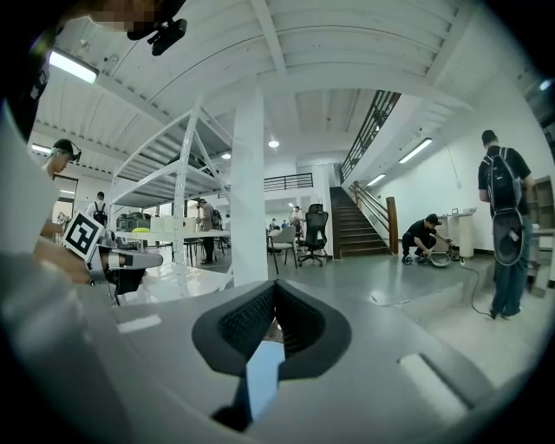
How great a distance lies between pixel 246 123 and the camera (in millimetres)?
1066

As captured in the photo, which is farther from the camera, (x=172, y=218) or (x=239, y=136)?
(x=239, y=136)

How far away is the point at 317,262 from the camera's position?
250.4 centimetres

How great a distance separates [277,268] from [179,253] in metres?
1.70

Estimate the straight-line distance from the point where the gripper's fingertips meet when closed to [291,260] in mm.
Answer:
2841

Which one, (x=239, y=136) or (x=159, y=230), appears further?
(x=239, y=136)

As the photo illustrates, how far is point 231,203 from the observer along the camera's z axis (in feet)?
3.33

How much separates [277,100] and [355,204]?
511.4cm

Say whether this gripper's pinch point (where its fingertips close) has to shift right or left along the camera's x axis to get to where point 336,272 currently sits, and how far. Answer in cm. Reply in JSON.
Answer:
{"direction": "right", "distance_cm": 91.4}

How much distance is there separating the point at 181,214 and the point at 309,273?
1.92m

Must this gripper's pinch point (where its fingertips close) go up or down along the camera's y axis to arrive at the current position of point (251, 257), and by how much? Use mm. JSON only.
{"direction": "down", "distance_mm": 266}

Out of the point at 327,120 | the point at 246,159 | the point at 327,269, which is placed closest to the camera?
the point at 246,159

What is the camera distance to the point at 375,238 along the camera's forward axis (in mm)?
2843

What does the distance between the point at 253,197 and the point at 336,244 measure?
226.8cm

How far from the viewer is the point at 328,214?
8.149 ft

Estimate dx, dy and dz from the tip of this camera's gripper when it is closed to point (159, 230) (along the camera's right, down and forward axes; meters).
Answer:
(-0.746, 0.032, 0.553)

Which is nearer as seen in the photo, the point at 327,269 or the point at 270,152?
the point at 327,269

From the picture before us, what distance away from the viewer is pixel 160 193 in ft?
3.71

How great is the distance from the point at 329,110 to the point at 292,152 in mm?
2878

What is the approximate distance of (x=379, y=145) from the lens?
7.996 ft

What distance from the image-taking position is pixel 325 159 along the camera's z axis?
678.0 cm

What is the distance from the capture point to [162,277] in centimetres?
87.7

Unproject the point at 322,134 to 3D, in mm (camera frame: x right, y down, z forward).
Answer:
(2425, -4522, 6351)

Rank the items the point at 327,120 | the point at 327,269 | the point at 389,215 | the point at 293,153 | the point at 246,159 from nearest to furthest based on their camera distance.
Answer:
the point at 246,159 < the point at 327,269 < the point at 389,215 < the point at 327,120 < the point at 293,153

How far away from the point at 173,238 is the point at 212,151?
1036 millimetres

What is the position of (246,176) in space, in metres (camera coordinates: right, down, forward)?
(-0.254, -0.326, 1.019)

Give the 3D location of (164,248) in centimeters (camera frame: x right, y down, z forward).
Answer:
(-460.8, 128.5, 425.1)
